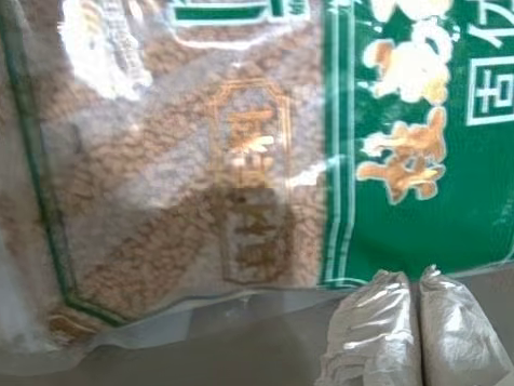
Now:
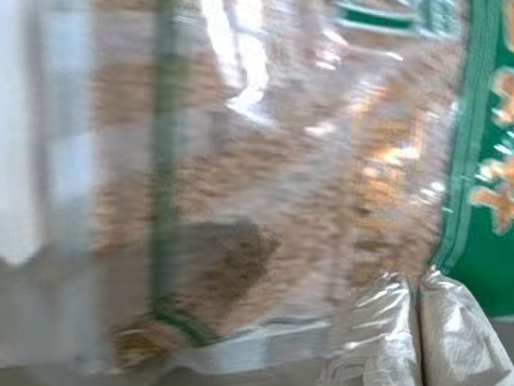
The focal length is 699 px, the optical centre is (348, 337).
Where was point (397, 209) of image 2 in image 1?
[276, 193]
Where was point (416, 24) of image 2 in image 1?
[263, 10]
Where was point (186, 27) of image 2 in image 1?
[26, 48]
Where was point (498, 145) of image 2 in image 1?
[379, 118]
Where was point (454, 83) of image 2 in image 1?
[317, 63]
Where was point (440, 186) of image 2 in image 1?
[319, 166]
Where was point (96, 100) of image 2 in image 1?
out of view
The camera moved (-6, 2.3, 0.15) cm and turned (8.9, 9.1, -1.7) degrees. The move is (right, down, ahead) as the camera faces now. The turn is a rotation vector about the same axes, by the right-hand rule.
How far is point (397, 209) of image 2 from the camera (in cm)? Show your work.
Same point in image 1: (276, 193)
Lens distortion: small
Corrected for the turn = (276, 193) rotated by (-8.9, -9.1, 1.7) degrees = (166, 297)
Disparity in x = 166 - 397 = -231 px
Pixels from centre = 166 - 348 = -182 px
Depth = (focal length × move right - pixels from centre × move ahead) / disparity = (699 × (-6) - (-182) × 0.15) / (-231) = (-4194 - (-27.3)) / (-231) = -4166.7 / (-231) = 18.0 cm
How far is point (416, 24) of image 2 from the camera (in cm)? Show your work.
Same point in image 1: (263, 10)
Lens distortion: small
Corrected for the turn = (263, 10) rotated by (-8.9, -9.1, 1.7) degrees = (163, 123)
Disparity in x = 163 - 416 = -253 px
Pixels from centre = 163 - 348 = -185 px
Depth = (focal length × move right - pixels from centre × move ahead) / disparity = (699 × (-6) - (-185) × 0.15) / (-253) = (-4194 - (-27.75)) / (-253) = -4166.25 / (-253) = 16.5 cm
